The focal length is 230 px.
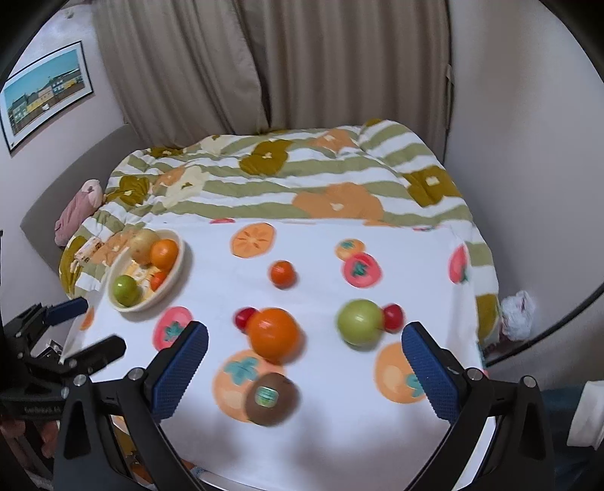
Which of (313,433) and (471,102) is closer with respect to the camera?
(313,433)

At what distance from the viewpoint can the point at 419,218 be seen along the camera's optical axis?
0.617 m

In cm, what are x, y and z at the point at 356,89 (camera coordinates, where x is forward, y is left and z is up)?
(97.6, -29.2, 90.3)

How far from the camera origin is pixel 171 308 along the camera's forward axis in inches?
12.96

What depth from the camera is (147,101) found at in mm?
1032

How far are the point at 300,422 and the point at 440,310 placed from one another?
0.227m

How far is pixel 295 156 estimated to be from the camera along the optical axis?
2.789 ft

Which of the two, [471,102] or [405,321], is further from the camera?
[471,102]

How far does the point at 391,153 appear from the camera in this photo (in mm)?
863

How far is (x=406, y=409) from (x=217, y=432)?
0.221 metres

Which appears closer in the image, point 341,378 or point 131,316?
point 341,378

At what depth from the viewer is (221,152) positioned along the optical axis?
1.151 meters

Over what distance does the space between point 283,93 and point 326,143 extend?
432 mm

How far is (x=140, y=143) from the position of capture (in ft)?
4.123

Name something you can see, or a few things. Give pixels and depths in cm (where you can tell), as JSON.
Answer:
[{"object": "white bag", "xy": [519, 311]}, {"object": "small tangerine", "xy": [282, 272], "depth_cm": 31.7}, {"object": "striped flower quilt", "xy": [286, 177], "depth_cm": 84.5}, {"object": "green apple", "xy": [359, 321], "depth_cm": 23.7}, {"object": "cream bowl", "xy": [177, 272], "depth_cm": 34.7}, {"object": "kiwi", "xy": [270, 399], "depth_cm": 20.1}]

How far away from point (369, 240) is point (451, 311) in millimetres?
174

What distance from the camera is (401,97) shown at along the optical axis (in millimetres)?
963

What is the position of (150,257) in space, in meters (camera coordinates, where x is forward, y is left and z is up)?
(0.352, 0.273, 0.002)
